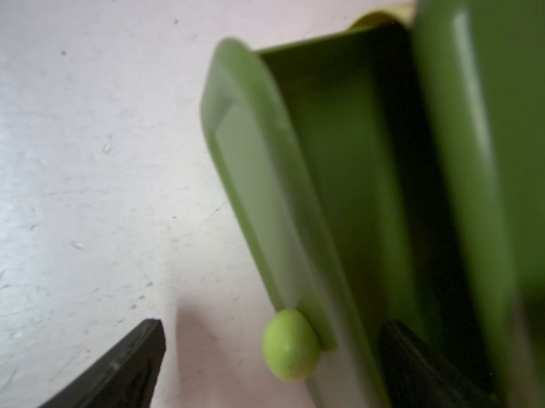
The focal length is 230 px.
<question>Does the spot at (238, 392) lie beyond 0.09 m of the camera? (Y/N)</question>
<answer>Y</answer>
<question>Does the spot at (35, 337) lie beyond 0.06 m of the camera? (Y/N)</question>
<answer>Y</answer>
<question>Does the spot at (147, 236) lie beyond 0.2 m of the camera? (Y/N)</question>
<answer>N</answer>
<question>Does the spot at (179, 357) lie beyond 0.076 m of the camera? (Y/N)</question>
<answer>Y</answer>
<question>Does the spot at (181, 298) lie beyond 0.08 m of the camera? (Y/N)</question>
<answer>Y</answer>
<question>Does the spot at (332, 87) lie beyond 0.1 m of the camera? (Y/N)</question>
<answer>N</answer>
